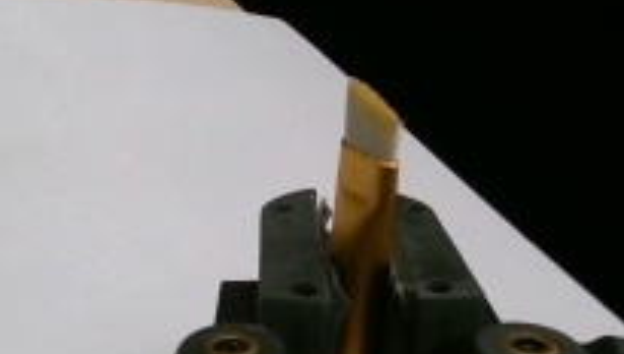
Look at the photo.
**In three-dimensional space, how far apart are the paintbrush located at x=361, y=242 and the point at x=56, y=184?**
25.4 centimeters.

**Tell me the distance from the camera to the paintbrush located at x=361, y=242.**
9.2 centimeters.

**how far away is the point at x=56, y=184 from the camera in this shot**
31.1 centimeters.

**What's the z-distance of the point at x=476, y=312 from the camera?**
8.2 centimeters.

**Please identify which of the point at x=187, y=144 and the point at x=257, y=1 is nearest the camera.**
The point at x=187, y=144.

